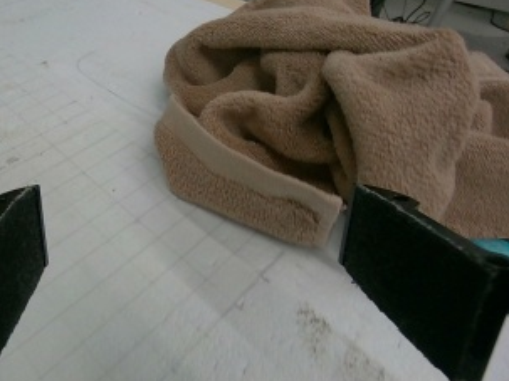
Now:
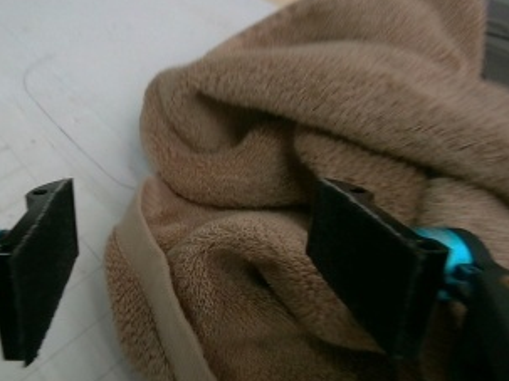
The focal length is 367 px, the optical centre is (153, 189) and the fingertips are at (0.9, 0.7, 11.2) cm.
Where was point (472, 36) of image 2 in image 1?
[361, 4]
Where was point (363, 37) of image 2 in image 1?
[295, 5]
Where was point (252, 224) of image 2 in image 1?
[239, 92]
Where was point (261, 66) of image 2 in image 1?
[236, 20]
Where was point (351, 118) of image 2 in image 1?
[287, 34]
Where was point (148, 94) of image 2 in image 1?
[168, 58]
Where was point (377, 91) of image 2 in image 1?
[297, 19]
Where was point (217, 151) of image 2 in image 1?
[216, 81]
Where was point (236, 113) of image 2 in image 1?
[224, 63]
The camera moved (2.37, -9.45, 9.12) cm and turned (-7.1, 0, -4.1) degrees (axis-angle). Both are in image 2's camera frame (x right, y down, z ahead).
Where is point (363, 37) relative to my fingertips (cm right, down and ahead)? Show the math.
In image 1: (295, 5)
Lens distortion: small
With the camera's turn undone = (295, 5) rotated by (7.1, 0, 4.1) degrees = (321, -44)
Shift in y = -44 - 37 = -81 px
Pixels from centre = -44 - 189 = -233 px
Depth = (focal length · move down - pixels from centre · move ahead) / shift = (367 · (-9.45) - (-233) · 9.12) / (-81) = (-3468.15 - (-2124.96)) / (-81) = -1343.19 / (-81) = 16.6 cm
Right of the camera ≈ 9.6 cm
Down from the camera ≈ -7.0 cm
From the fingertips = (right, down, depth) - fingertips = (9.6, -7.0, 16.6) - (0.9, 0.7, 11.2) = (8.7, -7.7, 5.4) cm
Would closing now pinch that exact spot? no
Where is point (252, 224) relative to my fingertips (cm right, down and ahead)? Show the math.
In image 1: (239, 92)
Lens distortion: small
With the camera's turn undone = (239, 92) rotated by (7.1, 0, 4.1) degrees = (251, 48)
Shift in y = 48 - 224 = -176 px
Pixels from centre = 48 - 189 = -141 px
Depth = (focal length · move down - pixels from centre · move ahead) / shift = (367 · (-9.45) - (-141) · 9.12) / (-176) = (-3468.15 - (-1285.92)) / (-176) = -2182.23 / (-176) = 12.4 cm
Right of the camera = (x - centre x) · depth / focal length = (252 - 153) · 12.4 / 367 = 3.3 cm
Down from the camera = (y - centre y) · depth / focal length = (224 - 189) · 12.4 / 367 = 1.2 cm
From the fingertips = (right, down, depth) - fingertips = (3.3, 1.2, 12.4) - (0.9, 0.7, 11.2) = (2.4, 0.5, 1.2) cm
Would closing now pinch that exact spot? maybe
